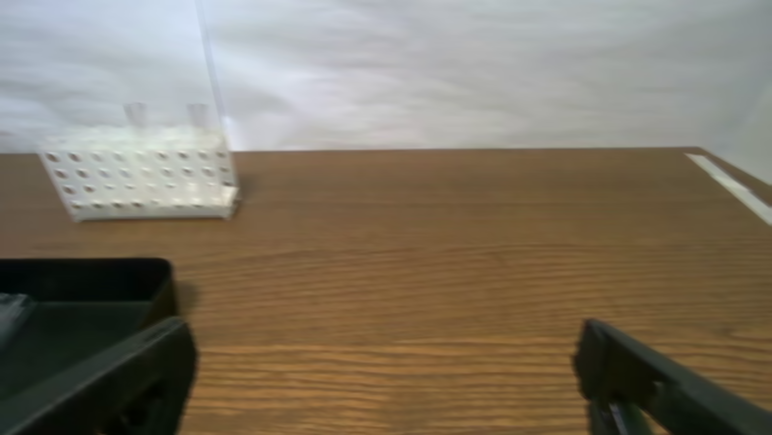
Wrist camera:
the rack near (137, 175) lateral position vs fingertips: left by 28.9 cm
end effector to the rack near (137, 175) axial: 29.5 cm
